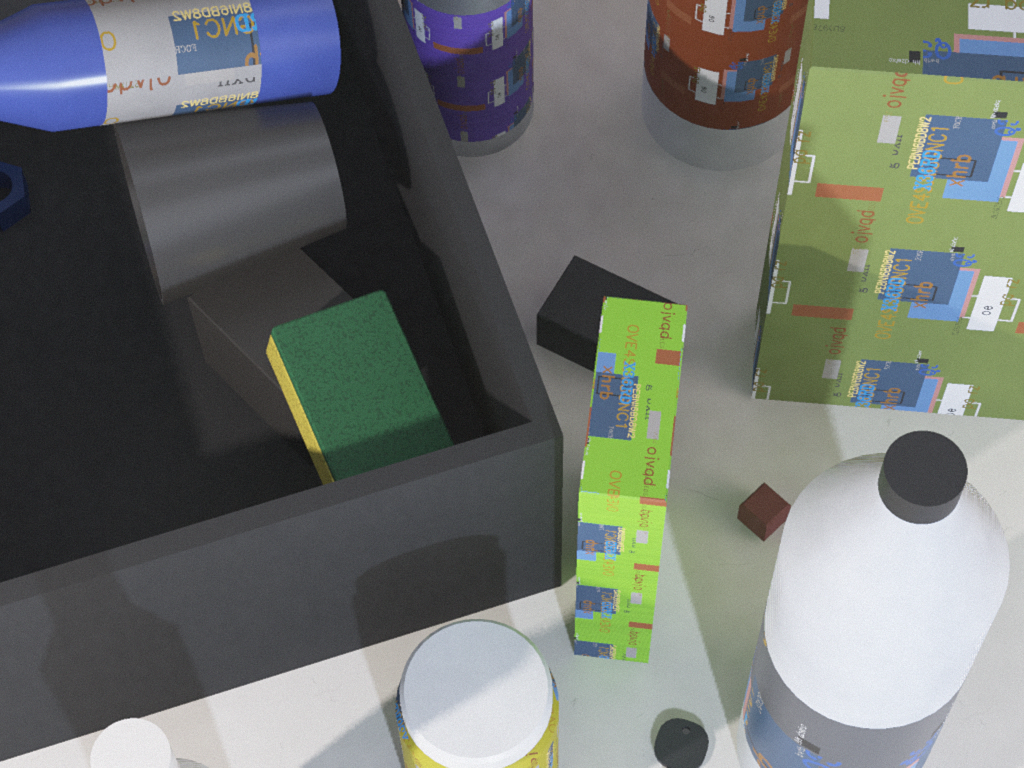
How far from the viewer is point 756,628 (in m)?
1.10

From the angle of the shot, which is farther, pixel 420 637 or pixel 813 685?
pixel 420 637

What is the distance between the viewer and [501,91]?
3.886 ft

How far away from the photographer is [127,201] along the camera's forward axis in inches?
47.96

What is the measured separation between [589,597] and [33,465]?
1.013 ft

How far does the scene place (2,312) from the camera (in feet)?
3.90

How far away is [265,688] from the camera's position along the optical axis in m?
1.09

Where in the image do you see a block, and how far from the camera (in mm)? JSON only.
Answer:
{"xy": [763, 511], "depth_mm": 1111}

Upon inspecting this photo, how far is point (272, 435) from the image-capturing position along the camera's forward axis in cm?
115.1

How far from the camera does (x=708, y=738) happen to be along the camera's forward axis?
1.07 meters

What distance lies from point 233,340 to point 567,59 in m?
0.28

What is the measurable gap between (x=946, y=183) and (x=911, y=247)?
5.5 cm

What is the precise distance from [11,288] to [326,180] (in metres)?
0.22

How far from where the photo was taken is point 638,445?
938 mm

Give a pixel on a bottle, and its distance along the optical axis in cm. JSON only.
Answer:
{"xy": [873, 611], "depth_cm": 83.7}

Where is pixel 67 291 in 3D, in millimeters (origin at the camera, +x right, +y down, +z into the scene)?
(-237, -49, 1193)

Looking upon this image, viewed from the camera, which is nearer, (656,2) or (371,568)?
(371,568)

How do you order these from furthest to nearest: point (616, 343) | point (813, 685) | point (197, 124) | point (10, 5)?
point (10, 5), point (197, 124), point (616, 343), point (813, 685)

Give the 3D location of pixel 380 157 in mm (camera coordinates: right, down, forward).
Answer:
(-72, -124, 1229)
